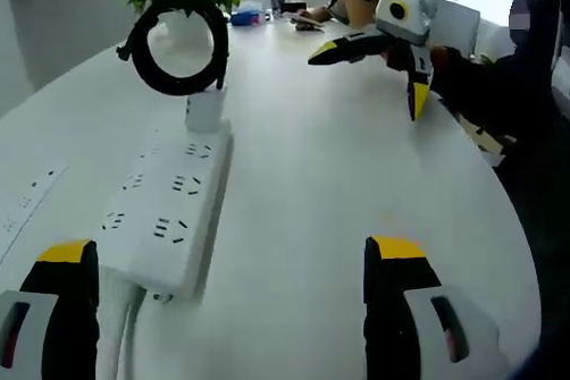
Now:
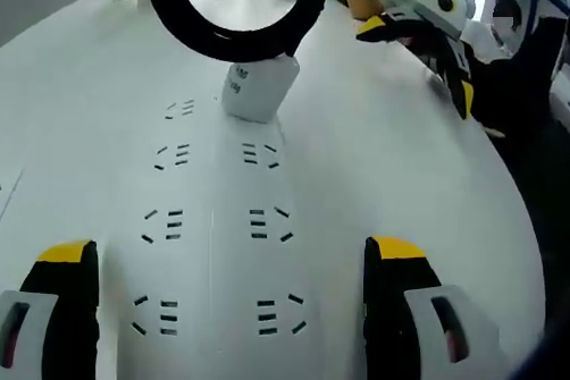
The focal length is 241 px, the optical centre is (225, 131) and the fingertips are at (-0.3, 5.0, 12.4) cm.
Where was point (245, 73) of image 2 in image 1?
[190, 102]
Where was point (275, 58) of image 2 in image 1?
[206, 91]
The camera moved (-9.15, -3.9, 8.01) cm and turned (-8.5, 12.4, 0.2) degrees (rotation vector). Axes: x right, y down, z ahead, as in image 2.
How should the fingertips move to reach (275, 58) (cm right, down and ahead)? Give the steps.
Match in image 1: (206, 91)
Lens distortion: small
Without the rotation = (206, 91) rotated by (8.5, -12.4, -0.2) degrees = (150, 50)
Shift in x = 150 - 275 = -125 px
Pixels from centre = 150 - 225 = -75 px
Depth = (focal length * move right - pixels from centre * move ahead) / shift = (241 * (-9.15) - (-75) * 8.01) / (-125) = (-2205.15 - (-600.75)) / (-125) = -1604.4 / (-125) = 12.8 cm
Right of the camera ~ 2.8 cm
Down from the camera ~ -4.1 cm
From the fingertips = (right, down, depth) - fingertips = (2.8, -4.1, 12.8) - (-0.3, 5.0, 12.4) = (3.1, -9.1, 0.4) cm
Between the fingers? no
